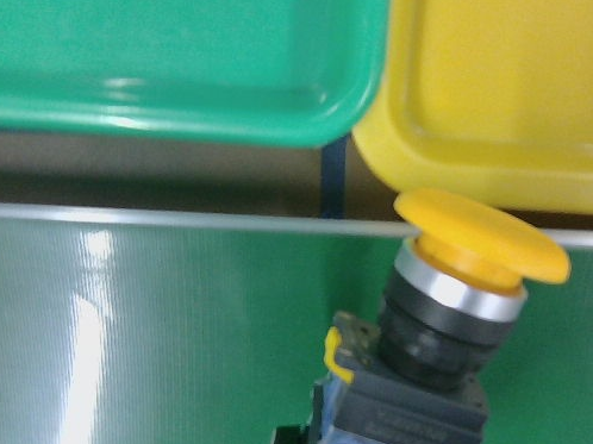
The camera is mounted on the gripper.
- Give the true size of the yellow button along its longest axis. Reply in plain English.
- 40 mm.
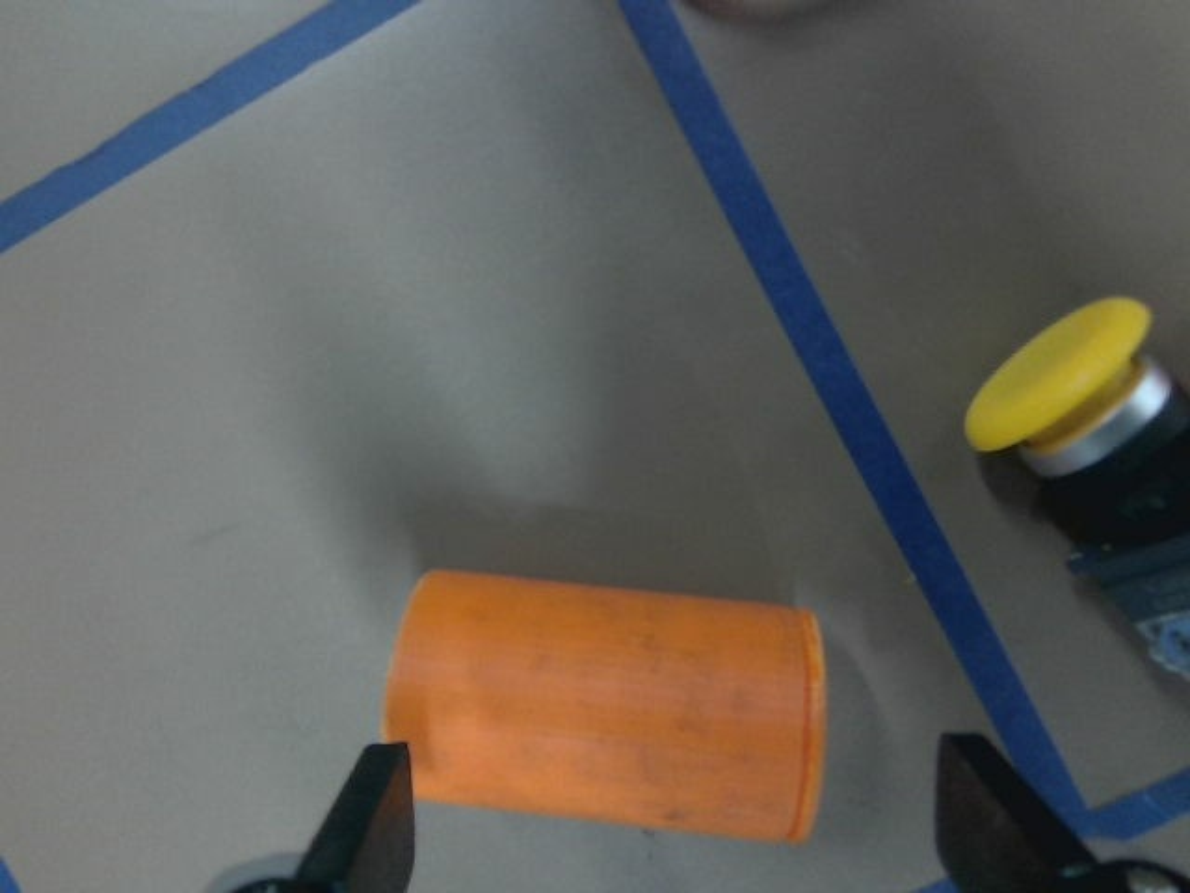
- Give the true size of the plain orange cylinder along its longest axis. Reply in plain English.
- 81 mm.
